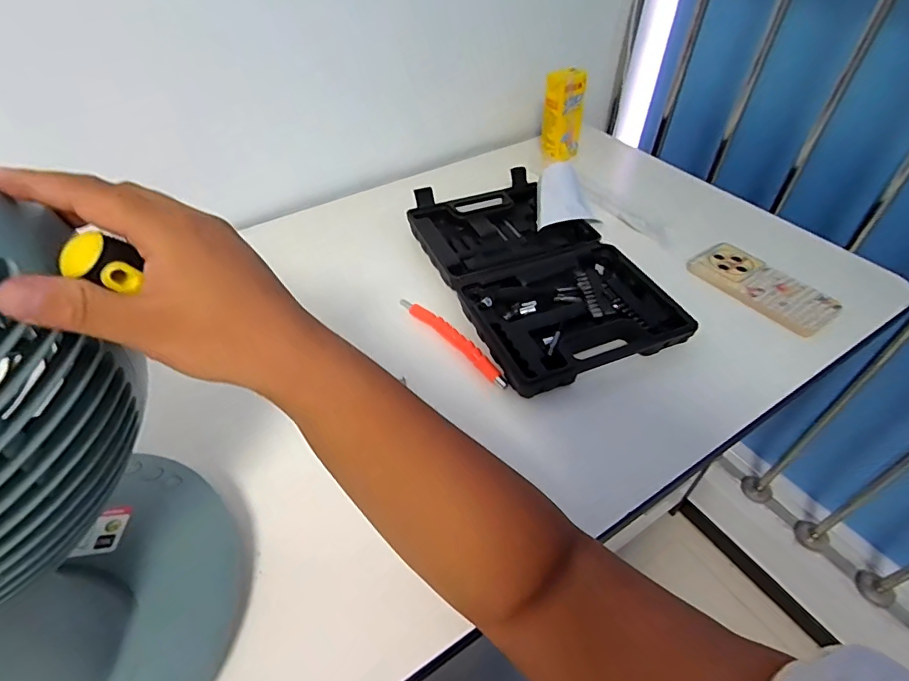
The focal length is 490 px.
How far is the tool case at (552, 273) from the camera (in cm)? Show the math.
Edge pixels: (422, 188), (549, 391)
True span ≈ 28.7 cm
Span in the image = √((549 - 422)² + (391 - 188)²) = 239 px
Depth = focal length × true span / span in the image = 490 × 28.7 / 239 = 58.8 cm
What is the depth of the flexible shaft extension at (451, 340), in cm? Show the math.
Edge pixels: (402, 299), (507, 387)
True span ≈ 14.6 cm
Span in the image = √((507 - 402)² + (387 - 299)²) = 137 px
Depth = focal length × true span / span in the image = 490 × 14.6 / 137 = 52.2 cm
